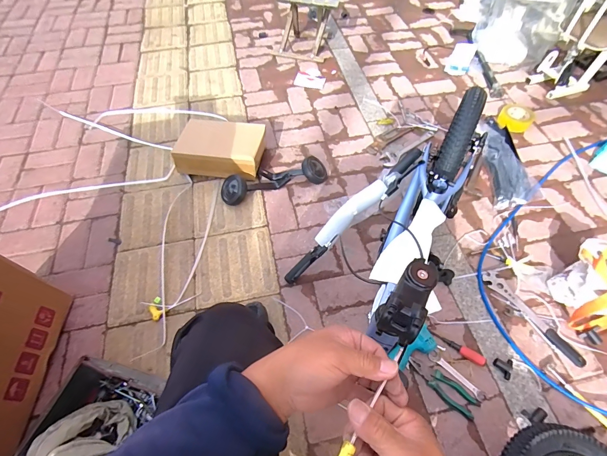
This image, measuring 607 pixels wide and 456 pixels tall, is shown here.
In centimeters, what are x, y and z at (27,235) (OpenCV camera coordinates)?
(-95.4, 2.7, 109.3)

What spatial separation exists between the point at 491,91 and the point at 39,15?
275.1 centimetres

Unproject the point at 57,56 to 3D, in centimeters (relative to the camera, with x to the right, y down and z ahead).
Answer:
(-140.1, -97.8, 180.1)

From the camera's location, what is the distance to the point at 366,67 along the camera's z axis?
165.1 centimetres

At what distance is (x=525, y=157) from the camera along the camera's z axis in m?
1.276

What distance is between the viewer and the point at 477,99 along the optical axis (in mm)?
816

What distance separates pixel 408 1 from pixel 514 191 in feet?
5.509

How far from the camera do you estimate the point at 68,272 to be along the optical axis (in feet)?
3.287

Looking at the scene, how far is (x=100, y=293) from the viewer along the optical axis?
0.965 meters

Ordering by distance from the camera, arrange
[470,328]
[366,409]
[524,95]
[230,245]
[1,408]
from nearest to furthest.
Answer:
[366,409]
[1,408]
[470,328]
[230,245]
[524,95]

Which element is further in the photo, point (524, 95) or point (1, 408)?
point (524, 95)

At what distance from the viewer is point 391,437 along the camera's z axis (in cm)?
26.9

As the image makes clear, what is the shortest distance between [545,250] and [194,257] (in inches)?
45.09

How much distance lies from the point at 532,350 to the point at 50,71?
2.506 metres

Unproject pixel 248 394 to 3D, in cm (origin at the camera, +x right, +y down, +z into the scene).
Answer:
(-5.4, 16.5, 31.4)

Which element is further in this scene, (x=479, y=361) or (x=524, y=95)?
(x=524, y=95)

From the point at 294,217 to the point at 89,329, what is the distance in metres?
0.695

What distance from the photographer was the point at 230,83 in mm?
1572

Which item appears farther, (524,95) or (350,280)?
(524,95)

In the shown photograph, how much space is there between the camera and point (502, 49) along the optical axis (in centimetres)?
165.4

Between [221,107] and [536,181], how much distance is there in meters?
1.328

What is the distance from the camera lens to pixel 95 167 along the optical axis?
51.33 inches

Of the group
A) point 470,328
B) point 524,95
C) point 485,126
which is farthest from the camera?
point 524,95
